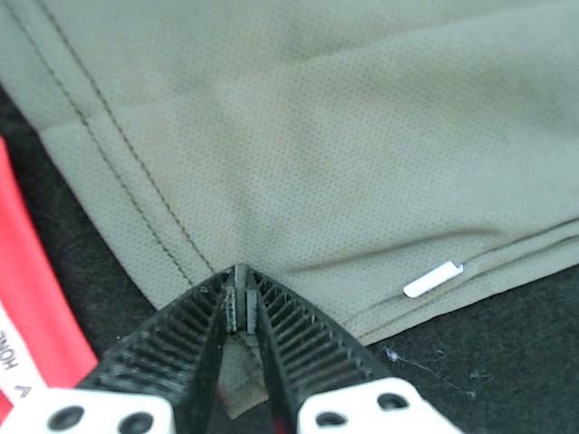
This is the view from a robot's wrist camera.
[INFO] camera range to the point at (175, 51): 13.6 cm.
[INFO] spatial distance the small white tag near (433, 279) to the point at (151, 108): 11.4 cm.
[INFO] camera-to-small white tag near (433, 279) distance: 14.6 cm.
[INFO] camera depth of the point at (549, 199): 14.7 cm.
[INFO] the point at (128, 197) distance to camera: 13.6 cm.
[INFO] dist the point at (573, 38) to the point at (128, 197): 16.3 cm.
